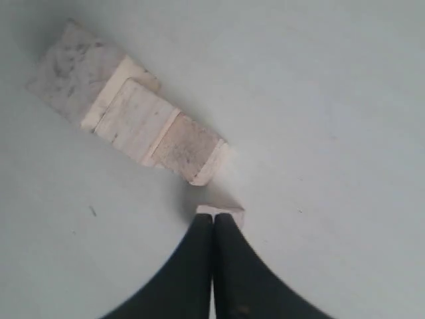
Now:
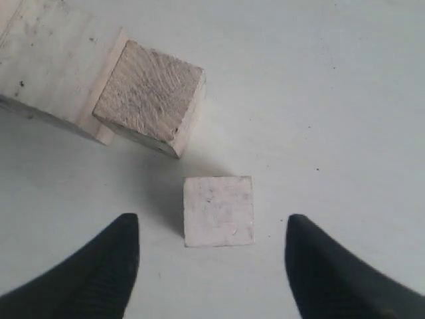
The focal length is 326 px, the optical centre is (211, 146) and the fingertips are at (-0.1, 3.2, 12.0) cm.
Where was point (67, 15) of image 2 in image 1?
[146, 96]
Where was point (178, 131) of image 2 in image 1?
[197, 176]
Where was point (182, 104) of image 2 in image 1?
[202, 159]
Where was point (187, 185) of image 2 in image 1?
[198, 210]
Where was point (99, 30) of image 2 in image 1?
[162, 108]
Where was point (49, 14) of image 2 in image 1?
[136, 94]
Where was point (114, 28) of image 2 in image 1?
[170, 107]
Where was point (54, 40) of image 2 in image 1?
[136, 111]
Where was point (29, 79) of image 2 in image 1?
[120, 133]
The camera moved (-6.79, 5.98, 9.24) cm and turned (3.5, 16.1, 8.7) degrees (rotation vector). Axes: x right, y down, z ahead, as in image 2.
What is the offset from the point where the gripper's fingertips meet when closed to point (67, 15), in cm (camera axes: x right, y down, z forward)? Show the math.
Match in image 1: (146, 96)
Lens distortion: small
With the camera's turn undone = (146, 96) rotated by (-3.5, -16.1, -8.7) degrees = (37, 131)
Disparity in y = 131 - 15 = 116 px
Pixels from centre = 131 - 146 = -15 px
Depth = (focal length * move down - pixels from centre * move ahead) / disparity = (326 * 5.98 - (-15) * 9.24) / 116 = (1949.48 - (-138.6)) / 116 = 2088.08 / 116 = 18.0 cm
Right of the camera = (x - centre x) * depth / focal length = (67 - 211) * 18.0 / 326 = -8.0 cm
Down from the camera = (y - centre y) * depth / focal length = (15 - 146) * 18.0 / 326 = -7.2 cm
From the fingertips = (right, down, depth) - fingertips = (-8.0, -7.2, 18.0) - (-0.1, 3.2, 12.0) = (-7.9, -10.4, 6.0) cm
Between the fingers? no
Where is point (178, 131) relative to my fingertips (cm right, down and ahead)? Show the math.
Match in image 1: (197, 176)
Lens distortion: small
With the camera's turn undone = (197, 176) rotated by (-3.5, -16.1, -8.7) degrees = (108, 208)
Disparity in y = 208 - 131 = 77 px
Pixels from centre = 208 - 146 = 62 px
Depth = (focal length * move down - pixels from centre * move ahead) / disparity = (326 * 5.98 - 62 * 9.24) / 77 = (1949.48 - 572.88) / 77 = 1376.6 / 77 = 17.9 cm
Right of the camera = (x - centre x) * depth / focal length = (178 - 211) * 17.9 / 326 = -1.8 cm
Down from the camera = (y - centre y) * depth / focal length = (131 - 146) * 17.9 / 326 = -0.8 cm
From the fingertips = (right, down, depth) - fingertips = (-1.8, -0.8, 17.9) - (-0.1, 3.2, 12.0) = (-1.7, -4.0, 5.9) cm
Between the fingers? no
